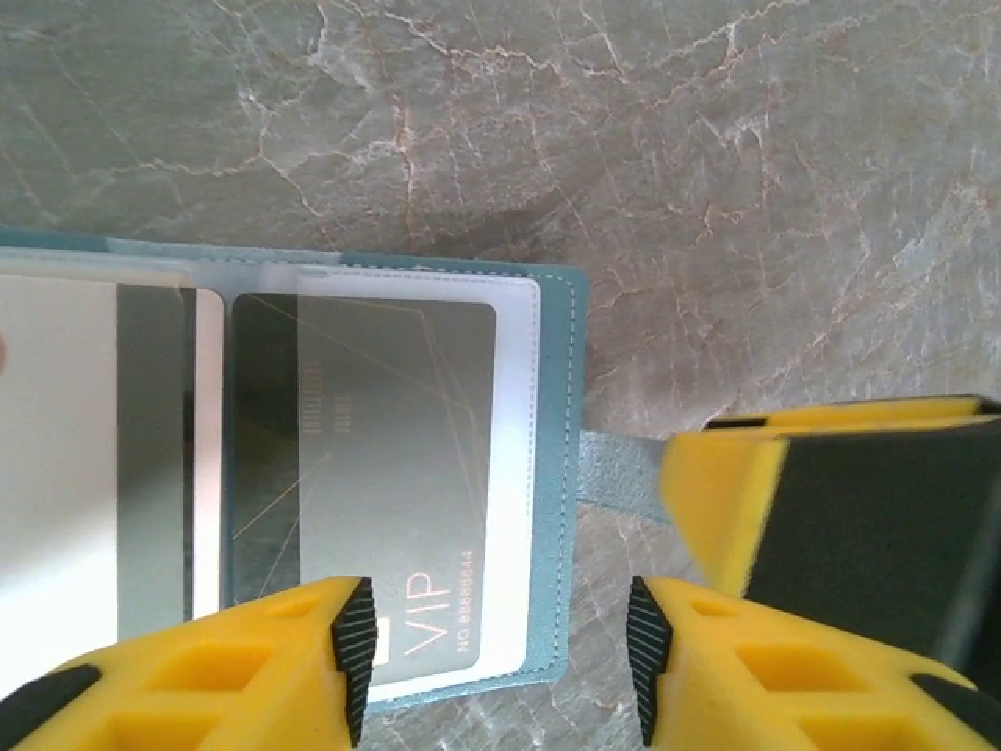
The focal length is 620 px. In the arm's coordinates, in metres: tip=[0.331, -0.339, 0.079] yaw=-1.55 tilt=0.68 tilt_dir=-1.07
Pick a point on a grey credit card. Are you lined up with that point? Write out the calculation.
Grey credit card: pixel (377, 471)
Spot straight below the gripper: (377, 515)
Error right in the image: about 0.001 m
Error up in the image: about 0.010 m
Image right, in the arm's axes = (cos(yaw), sin(yaw)) = (cos(-1.55), sin(-1.55)) = (0.021, -1.000)
Image up, in the arm's axes = (-sin(yaw), cos(yaw)) = (1.000, 0.021)
Move = error right * image right + error up * image up = 0.001 * (0.021, -1.000) + 0.010 * (1.000, 0.021) = (0.010, -0.001) m
New position = tip + move = (0.331, -0.339) + (0.010, -0.001) = (0.341, -0.340) m
Distance to move = sqrt(0.010^2 + (-0.001)^2) = 0.010 m
Lined up (within 0.02 m)? 0.010 < 0.02, so yes
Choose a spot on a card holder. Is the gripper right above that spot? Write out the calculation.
Card holder: pixel (562, 471)
Spot straight below the gripper: (377, 515)
Error right in the image: about 0.045 m
Error up in the image: about 0.003 m
Image right, in the arm's axes = (cos(yaw), sin(yaw)) = (cos(-1.55), sin(-1.55)) = (0.021, -1.000)
Image up, in the arm's axes = (-sin(yaw), cos(yaw)) = (1.000, 0.021)
Move = error right * image right + error up * image up = 0.045 * (0.021, -1.000) + 0.003 * (1.000, 0.021) = (0.004, -0.045) m
New position = tip + move = (0.331, -0.339) + (0.004, -0.045) = (0.335, -0.384) m
Distance to move = sqrt(0.004^2 + (-0.045)^2) = 0.045 m
Lined up (within 0.02 m)? 0.045 >= 0.02, so no
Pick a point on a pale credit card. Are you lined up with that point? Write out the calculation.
Pale credit card: pixel (63, 454)
Spot straight below the gripper: (377, 515)
Error right in the image: about -0.054 m
Error up in the image: about 0.021 m
Image right, in the arm's axes = (cos(yaw), sin(yaw)) = (cos(-1.55), sin(-1.55)) = (0.021, -1.000)
Image up, in the arm's axes = (-sin(yaw), cos(yaw)) = (1.000, 0.021)
Move = error right * image right + error up * image up = -0.054 * (0.021, -1.000) + 0.021 * (1.000, 0.021) = (0.020, 0.054) m
New position = tip + move = (0.331, -0.339) + (0.020, 0.054) = (0.351, -0.285) m
Distance to move = sqrt(0.020^2 + 0.054^2) = 0.058 m
Lined up (within 0.02 m)? 0.058 >= 0.02, so no
